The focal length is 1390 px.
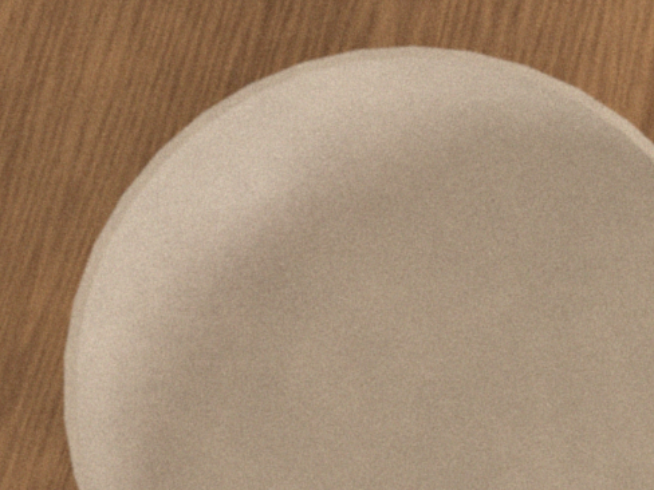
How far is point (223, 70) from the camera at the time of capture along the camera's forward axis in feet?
1.306

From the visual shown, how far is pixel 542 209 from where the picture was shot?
366mm

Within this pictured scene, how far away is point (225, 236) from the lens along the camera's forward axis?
1.198 feet

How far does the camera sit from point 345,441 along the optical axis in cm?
36.3

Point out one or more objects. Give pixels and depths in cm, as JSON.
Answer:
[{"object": "bowl", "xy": [413, 331], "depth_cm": 37.1}]

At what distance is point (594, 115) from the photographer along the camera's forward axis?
338 mm

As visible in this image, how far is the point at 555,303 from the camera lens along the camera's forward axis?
368 millimetres

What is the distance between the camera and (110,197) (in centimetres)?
38.9
